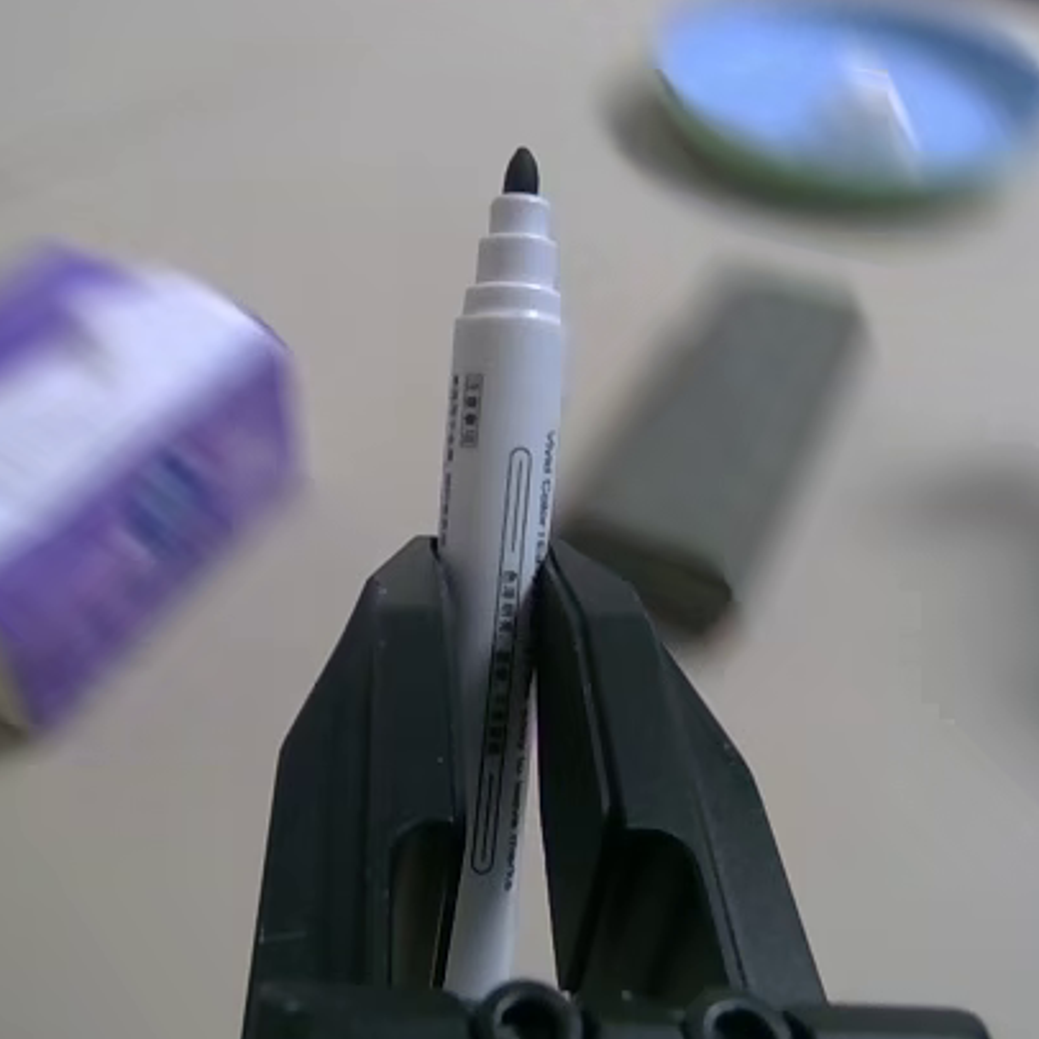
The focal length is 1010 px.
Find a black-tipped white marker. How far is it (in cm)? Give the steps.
Position in the image: (492, 523)
Edges: (443, 569), (534, 576)
Span in the image = √((534 - 443)² + (576 - 569)²) = 91 px
Physical span ≈ 1.1 cm
Distance = focal length · physical span / span in the image = 1010 · 1.1 / 91 = 12.2 cm
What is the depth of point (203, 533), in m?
0.29
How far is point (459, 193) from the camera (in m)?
0.46
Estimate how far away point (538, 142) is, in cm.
48.8
